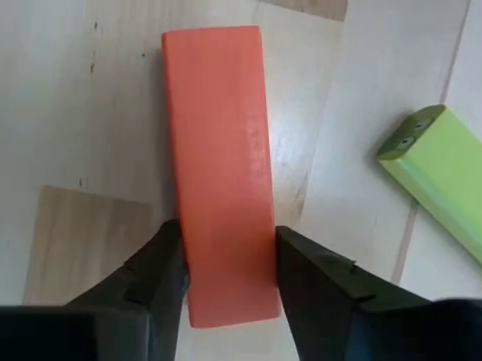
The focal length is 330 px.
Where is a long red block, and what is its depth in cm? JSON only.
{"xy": [219, 161], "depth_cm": 9.3}
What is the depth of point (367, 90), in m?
0.112
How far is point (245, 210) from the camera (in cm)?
9.5
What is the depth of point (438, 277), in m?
0.120
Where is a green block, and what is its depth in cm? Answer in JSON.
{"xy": [460, 186], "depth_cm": 10.3}
